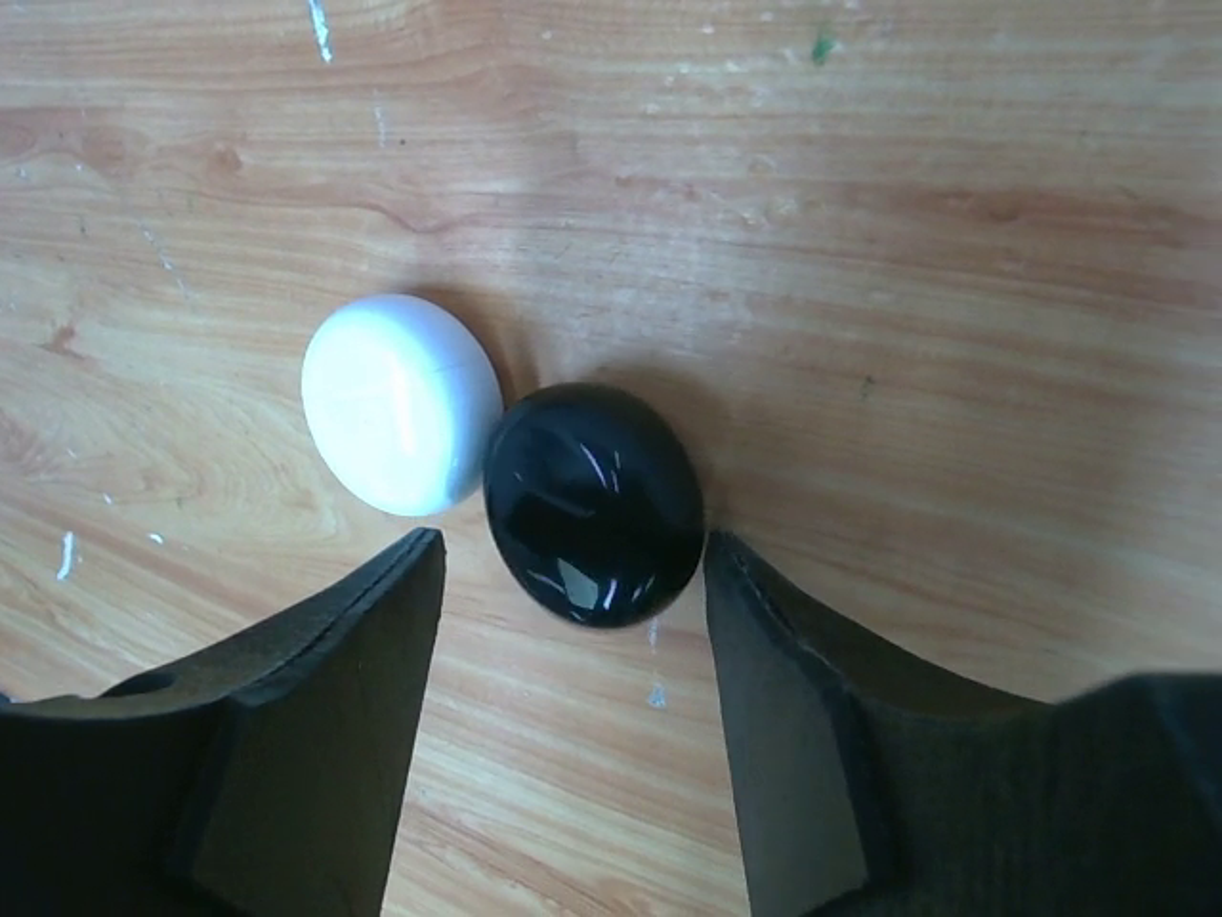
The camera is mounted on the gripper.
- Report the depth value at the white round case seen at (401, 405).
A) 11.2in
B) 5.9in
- B) 5.9in
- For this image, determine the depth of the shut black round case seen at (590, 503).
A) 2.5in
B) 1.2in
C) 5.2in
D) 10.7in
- C) 5.2in
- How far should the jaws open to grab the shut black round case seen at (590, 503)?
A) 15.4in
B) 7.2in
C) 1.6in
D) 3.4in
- C) 1.6in
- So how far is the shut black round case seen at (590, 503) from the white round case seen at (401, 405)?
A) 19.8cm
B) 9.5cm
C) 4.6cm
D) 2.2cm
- C) 4.6cm
